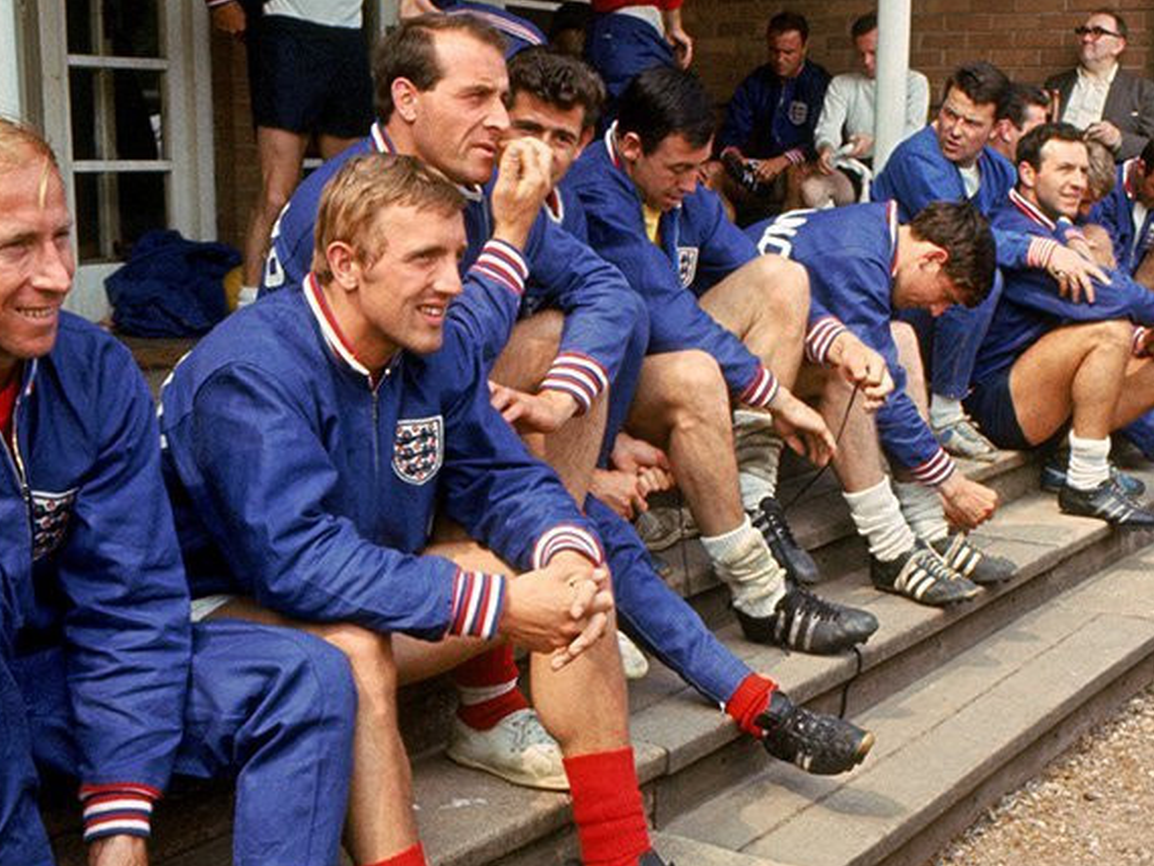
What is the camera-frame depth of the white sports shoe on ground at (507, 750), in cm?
282.4
